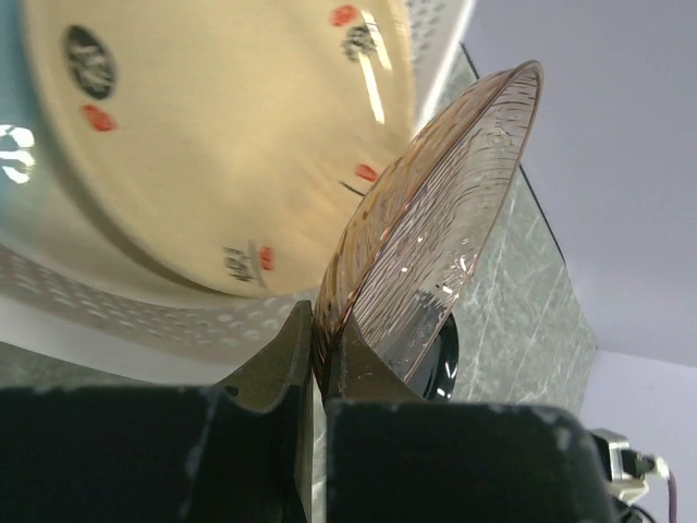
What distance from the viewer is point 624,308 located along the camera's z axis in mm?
783

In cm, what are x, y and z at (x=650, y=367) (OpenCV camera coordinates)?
(64.0, 21.8, 88.8)

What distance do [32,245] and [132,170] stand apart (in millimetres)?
34

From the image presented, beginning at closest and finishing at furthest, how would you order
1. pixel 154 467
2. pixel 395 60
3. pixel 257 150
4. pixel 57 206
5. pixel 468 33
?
pixel 154 467
pixel 57 206
pixel 257 150
pixel 395 60
pixel 468 33

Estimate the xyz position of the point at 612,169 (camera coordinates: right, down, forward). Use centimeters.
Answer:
(32.6, -11.6, 51.7)

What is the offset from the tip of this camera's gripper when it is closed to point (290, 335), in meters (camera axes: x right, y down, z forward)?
(-0.009, 0.001, -0.038)

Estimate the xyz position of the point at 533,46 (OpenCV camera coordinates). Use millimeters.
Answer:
(186, -218, 422)

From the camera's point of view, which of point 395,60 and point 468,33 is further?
point 468,33

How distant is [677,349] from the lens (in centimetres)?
81.7

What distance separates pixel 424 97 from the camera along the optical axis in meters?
0.260

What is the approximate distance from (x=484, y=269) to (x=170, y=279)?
0.439 m

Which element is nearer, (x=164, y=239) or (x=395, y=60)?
(x=164, y=239)

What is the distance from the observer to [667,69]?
38.3cm

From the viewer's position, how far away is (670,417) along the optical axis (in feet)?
2.708

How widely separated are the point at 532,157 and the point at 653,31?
0.212 metres

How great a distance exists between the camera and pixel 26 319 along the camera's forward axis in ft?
0.397

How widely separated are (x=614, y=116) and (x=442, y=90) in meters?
0.192

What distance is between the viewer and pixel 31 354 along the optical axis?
7.71 inches

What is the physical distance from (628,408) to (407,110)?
3.090ft

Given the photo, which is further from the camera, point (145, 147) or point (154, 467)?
point (145, 147)

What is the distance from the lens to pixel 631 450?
1.344ft

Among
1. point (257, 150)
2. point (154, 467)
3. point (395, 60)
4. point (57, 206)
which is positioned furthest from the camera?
point (395, 60)

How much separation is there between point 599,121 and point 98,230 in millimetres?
511

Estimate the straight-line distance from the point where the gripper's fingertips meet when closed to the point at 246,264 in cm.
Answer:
3.6

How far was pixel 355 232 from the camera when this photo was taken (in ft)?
0.389

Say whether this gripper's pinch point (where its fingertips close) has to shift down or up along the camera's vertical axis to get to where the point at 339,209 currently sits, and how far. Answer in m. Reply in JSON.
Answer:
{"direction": "up", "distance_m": 0.042}

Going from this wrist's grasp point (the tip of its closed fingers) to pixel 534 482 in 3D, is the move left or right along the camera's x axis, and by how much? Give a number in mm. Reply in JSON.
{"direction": "right", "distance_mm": 19}
